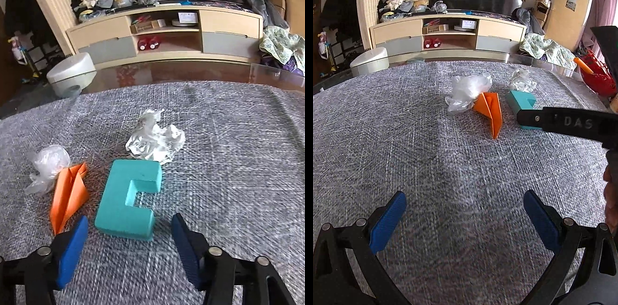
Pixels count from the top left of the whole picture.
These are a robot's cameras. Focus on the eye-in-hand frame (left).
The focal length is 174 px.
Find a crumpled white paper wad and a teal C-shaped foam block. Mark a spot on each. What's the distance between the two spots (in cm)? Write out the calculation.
Crumpled white paper wad: pixel (154, 139), depth ≈ 13.4 cm
Teal C-shaped foam block: pixel (120, 198), depth ≈ 12.3 cm
Offset across the image ≈ 5.2 cm
Depth offset = 13.4 − 12.3 = 1.1 cm
Distance = √(offset across the image² + depth offset²) = √(5.2² + 1.1²) = 5.3 cm
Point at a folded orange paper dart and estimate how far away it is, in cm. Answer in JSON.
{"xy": [69, 197], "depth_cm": 14.6}
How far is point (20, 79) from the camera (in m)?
1.696
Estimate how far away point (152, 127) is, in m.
0.132
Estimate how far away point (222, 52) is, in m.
0.888
